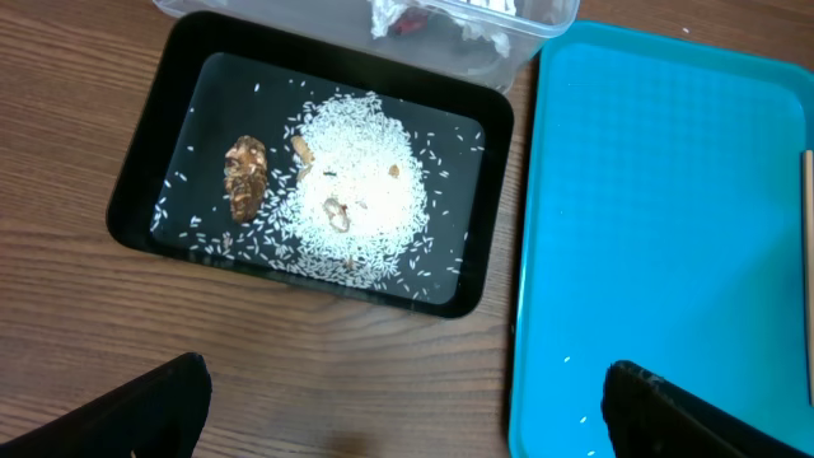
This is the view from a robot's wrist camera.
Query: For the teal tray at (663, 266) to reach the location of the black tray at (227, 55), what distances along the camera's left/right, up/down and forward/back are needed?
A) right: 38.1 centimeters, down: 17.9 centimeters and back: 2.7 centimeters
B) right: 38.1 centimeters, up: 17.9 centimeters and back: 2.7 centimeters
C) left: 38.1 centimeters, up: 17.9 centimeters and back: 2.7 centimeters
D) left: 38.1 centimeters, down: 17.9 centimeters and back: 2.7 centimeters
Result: C
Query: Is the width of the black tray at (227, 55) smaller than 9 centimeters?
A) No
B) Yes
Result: A
